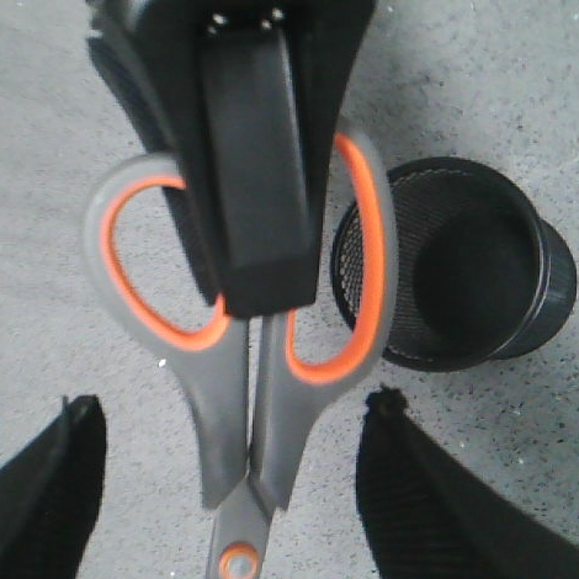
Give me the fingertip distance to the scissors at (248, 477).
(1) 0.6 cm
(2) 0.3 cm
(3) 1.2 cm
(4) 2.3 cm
(4)
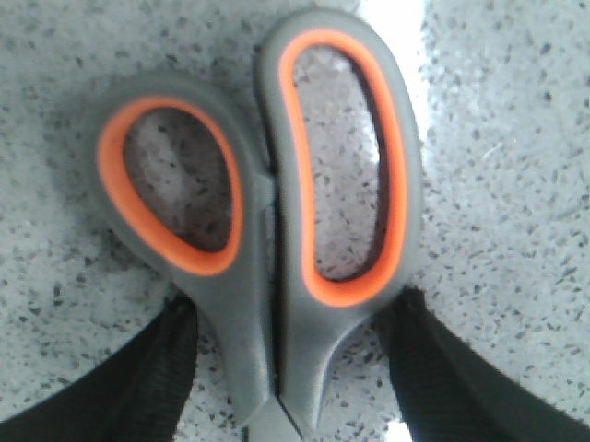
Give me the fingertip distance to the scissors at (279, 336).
0.4 cm
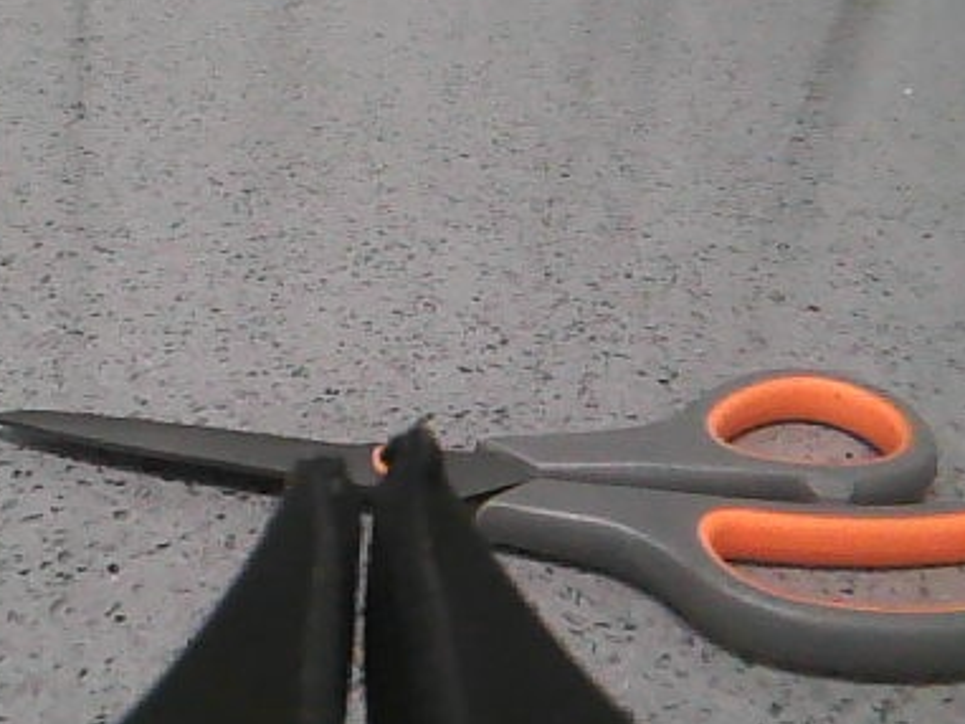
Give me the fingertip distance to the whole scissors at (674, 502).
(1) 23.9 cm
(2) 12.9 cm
(2)
